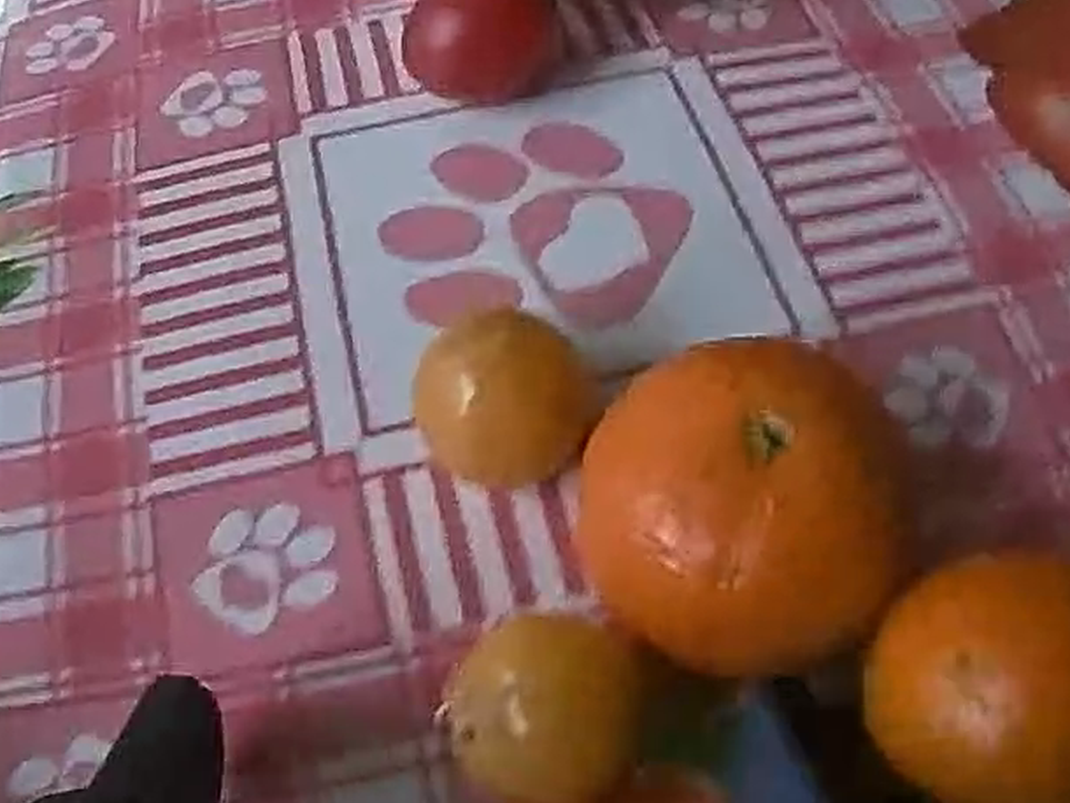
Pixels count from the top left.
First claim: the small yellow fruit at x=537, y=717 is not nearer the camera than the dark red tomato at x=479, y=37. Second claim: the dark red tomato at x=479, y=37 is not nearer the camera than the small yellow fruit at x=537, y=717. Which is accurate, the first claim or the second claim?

the second claim

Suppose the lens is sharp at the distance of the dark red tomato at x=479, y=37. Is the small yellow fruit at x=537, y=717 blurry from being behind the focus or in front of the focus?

in front of the focus

